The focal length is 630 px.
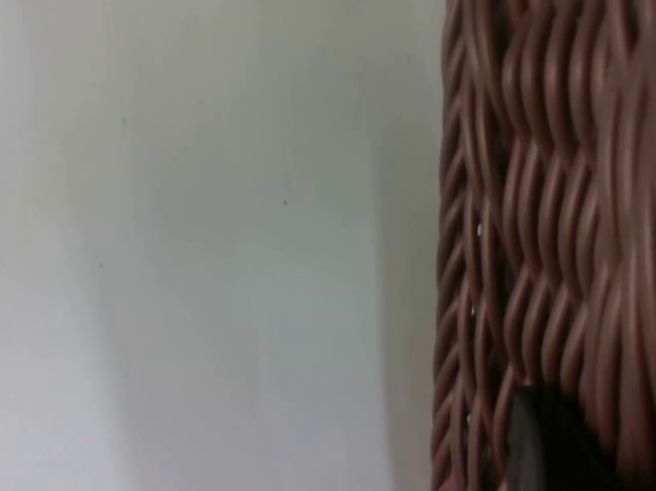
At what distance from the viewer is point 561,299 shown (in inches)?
3.93

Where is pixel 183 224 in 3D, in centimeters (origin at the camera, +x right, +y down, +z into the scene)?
(-4.4, -0.6, 19.5)

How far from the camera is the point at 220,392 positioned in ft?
0.68

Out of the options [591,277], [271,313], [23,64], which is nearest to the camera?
[591,277]

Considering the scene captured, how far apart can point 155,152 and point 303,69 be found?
55 millimetres

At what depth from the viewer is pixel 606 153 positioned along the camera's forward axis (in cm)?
8.6

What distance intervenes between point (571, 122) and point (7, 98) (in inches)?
5.56

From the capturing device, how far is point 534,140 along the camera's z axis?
0.347 feet

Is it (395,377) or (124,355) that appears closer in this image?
(124,355)

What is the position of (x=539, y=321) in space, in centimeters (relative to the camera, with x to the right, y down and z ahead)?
(3.5, 1.3, 10.5)

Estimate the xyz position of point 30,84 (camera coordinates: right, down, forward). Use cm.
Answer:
(-7.9, -4.3, 17.1)

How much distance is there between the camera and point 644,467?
83mm

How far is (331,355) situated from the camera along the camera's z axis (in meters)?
0.23

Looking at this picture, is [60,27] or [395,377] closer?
[60,27]

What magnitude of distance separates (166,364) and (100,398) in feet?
0.07

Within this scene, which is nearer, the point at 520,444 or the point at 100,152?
the point at 520,444

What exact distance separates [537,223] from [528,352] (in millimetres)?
22

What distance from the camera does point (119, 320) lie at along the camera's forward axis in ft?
0.62

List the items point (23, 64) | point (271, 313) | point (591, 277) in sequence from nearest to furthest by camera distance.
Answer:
1. point (591, 277)
2. point (23, 64)
3. point (271, 313)

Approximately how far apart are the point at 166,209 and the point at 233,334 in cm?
4.6

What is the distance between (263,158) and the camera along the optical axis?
0.669 ft

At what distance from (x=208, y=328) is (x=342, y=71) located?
9.6 cm

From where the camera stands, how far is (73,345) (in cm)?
18.4
